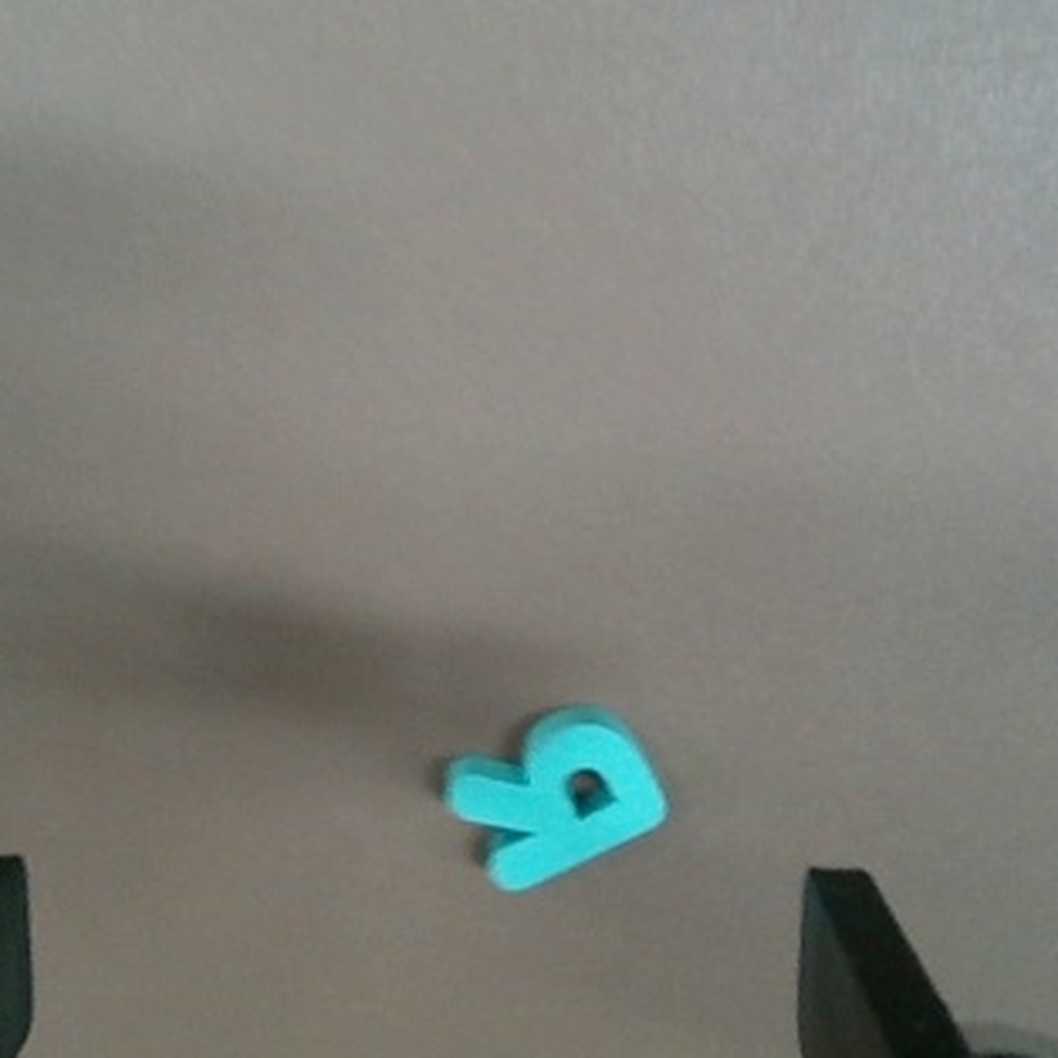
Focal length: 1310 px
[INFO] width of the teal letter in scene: 0.032 m
